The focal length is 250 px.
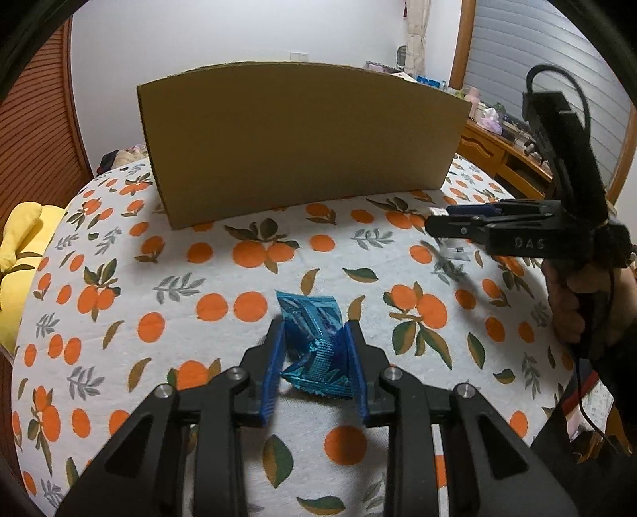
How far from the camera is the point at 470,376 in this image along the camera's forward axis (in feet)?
0.390

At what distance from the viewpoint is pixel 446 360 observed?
0.127 m

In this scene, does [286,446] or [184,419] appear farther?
[286,446]

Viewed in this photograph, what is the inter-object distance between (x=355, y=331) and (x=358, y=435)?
5.4 cm

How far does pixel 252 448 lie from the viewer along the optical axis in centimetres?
8.8

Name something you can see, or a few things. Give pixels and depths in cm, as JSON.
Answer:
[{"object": "cardboard box", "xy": [303, 139], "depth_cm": 16.7}, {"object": "orange-print tablecloth", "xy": [120, 302], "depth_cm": 12.9}, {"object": "blue foil snack packet", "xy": [315, 342], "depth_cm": 10.9}]

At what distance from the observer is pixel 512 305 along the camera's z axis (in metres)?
0.160

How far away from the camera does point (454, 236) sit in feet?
0.554

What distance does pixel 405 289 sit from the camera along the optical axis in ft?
0.532

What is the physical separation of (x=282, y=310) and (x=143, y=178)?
0.273 meters

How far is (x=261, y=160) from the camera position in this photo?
168mm

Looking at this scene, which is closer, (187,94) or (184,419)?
(184,419)

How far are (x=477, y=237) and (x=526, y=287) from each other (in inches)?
4.24

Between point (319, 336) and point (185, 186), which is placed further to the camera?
point (185, 186)

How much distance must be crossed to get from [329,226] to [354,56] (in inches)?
92.30

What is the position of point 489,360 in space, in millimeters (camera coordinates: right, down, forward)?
(117, 66, 126)

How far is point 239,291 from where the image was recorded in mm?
149

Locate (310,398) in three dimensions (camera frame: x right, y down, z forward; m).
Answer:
(-0.003, 0.067, 0.109)
